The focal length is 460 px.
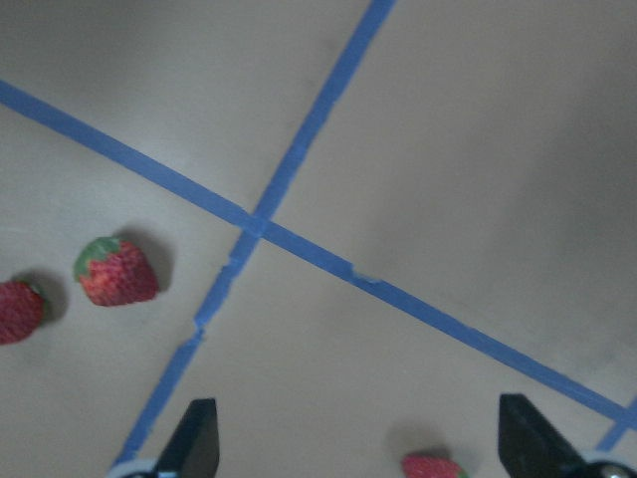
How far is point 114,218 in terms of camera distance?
22.6cm

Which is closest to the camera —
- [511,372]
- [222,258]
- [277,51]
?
[277,51]

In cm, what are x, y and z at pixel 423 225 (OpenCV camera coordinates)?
(5.2, -0.8, 23.3)

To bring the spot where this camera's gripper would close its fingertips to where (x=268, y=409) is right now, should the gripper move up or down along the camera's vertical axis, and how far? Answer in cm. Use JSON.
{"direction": "down", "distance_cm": 3.6}

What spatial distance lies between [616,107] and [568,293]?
0.315ft

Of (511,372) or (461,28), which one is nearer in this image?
(461,28)

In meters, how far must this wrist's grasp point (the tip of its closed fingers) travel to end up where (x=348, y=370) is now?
0.092

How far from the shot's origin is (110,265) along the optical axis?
0.206m

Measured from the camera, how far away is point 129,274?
21.0 centimetres

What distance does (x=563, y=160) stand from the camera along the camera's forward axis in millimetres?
228

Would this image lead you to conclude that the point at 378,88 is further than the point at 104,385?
No

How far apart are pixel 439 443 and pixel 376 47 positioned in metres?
0.216

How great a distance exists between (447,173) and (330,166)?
5.7cm

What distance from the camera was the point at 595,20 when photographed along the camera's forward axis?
213 mm

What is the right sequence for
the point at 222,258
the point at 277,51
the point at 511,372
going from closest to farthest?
the point at 277,51, the point at 222,258, the point at 511,372

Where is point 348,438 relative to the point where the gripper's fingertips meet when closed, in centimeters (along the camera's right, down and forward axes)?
(0.4, 5.5, 10.2)

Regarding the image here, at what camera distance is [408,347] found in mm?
249

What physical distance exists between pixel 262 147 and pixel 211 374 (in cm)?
12.4

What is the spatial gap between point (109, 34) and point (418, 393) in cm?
23.7

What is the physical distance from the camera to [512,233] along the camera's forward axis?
23.6 centimetres

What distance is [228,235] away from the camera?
0.230 meters

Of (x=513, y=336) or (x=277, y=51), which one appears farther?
(x=513, y=336)

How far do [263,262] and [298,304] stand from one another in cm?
2.9

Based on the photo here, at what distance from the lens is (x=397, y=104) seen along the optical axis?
218 mm

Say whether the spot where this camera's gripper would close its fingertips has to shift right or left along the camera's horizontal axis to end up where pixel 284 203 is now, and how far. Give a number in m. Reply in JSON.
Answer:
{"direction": "left", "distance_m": 0.030}

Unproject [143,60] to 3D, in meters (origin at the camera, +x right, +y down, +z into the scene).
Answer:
(-0.080, -0.082, 0.209)

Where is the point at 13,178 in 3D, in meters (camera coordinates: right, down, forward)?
(-0.146, -0.029, 0.220)
